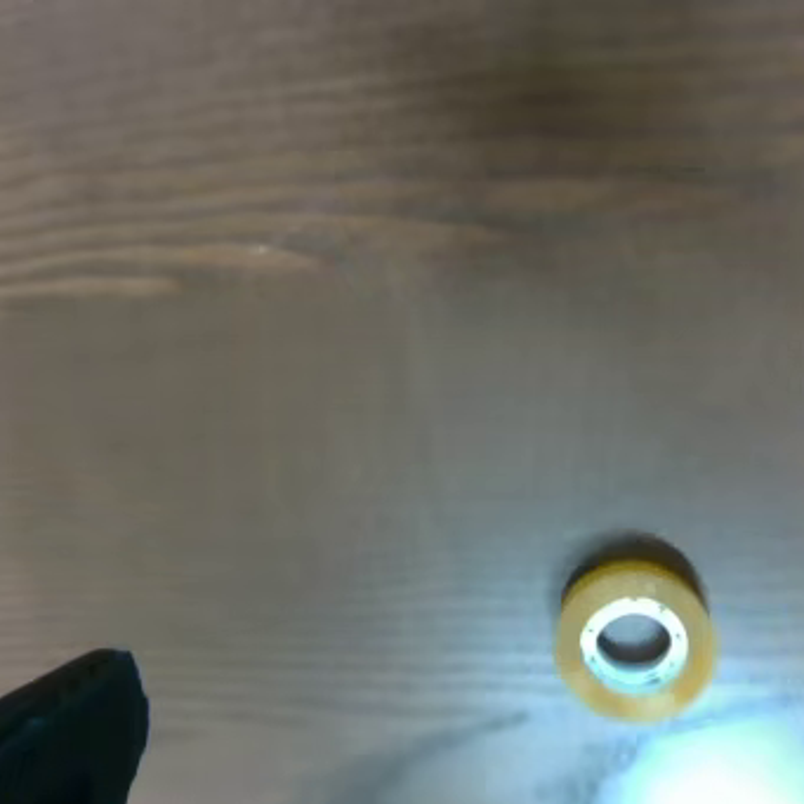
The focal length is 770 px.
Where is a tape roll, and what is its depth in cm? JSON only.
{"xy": [640, 692], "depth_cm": 26.9}
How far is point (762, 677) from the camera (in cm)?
27.9
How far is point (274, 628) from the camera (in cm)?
30.5
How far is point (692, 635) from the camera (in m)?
0.27
